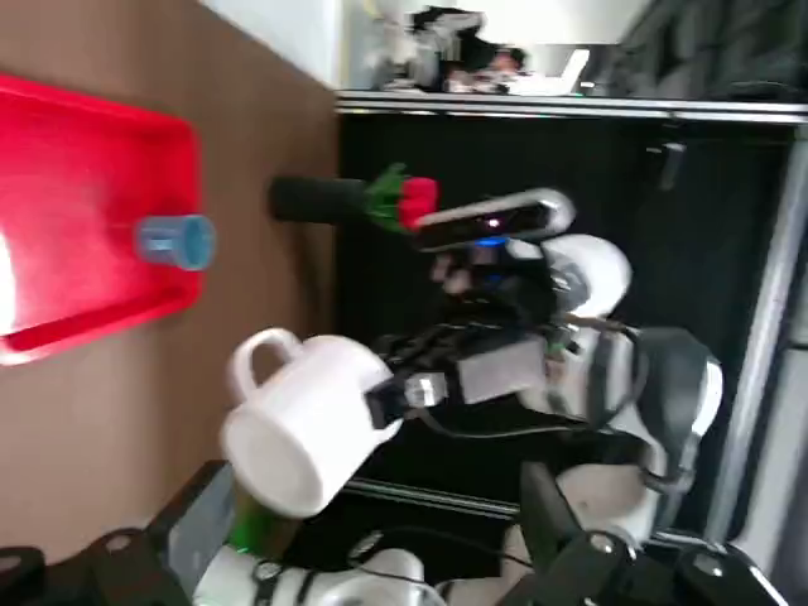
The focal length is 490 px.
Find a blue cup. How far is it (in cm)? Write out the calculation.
Pixel: (181, 240)
Opposite edges: (176, 216), (176, 265)
Size in the image = 265 − 216 = 49 px
Actual size ≈ 6.5 cm
Distance from the camera = focal length × actual size ÷ size in the image = 490 × 6.5 ÷ 49 = 65.0 cm
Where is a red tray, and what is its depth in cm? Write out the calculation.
Pixel: (91, 164)
Opposite edges: (100, 100), (100, 335)
Size in the image = 335 − 100 = 235 px
Actual size ≈ 26.6 cm
Distance from the camera = focal length × actual size ÷ size in the image = 490 × 26.6 ÷ 235 = 55.5 cm
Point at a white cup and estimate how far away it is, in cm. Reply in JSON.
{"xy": [301, 434], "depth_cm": 32.2}
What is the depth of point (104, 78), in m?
0.573
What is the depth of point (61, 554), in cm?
57.6
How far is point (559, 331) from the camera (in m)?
0.446
